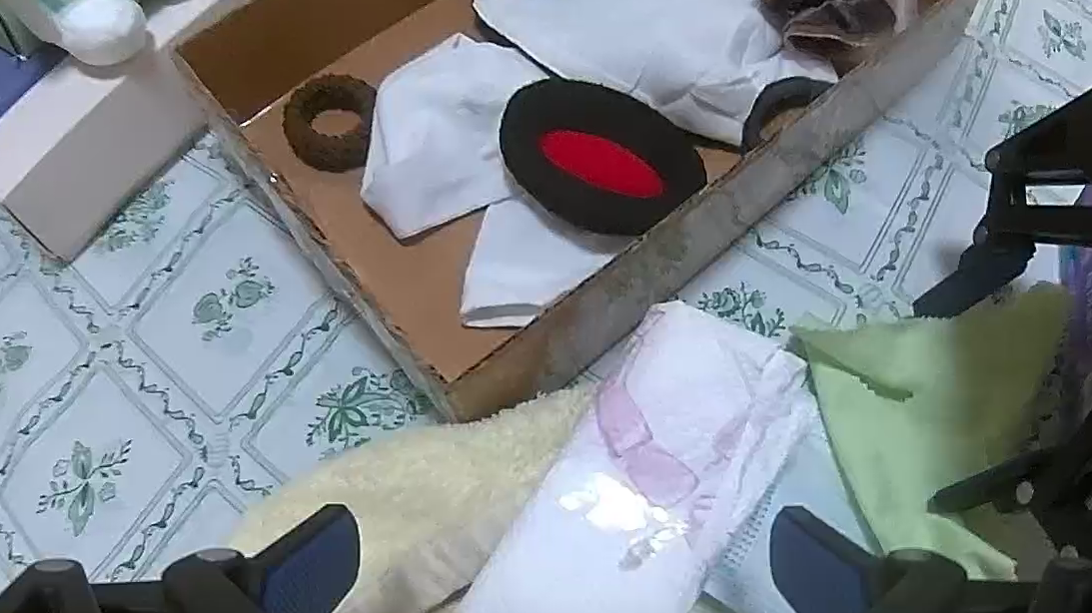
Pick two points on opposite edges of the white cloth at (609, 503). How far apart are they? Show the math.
True size: about 5.0 cm
Opposite edges: (549, 470), (713, 560)
Apparent size = sqrt((713 - 549)^2 + (560 - 470)^2) = 187 px
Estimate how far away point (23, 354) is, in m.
0.283
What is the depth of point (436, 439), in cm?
21.9
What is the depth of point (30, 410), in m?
0.270
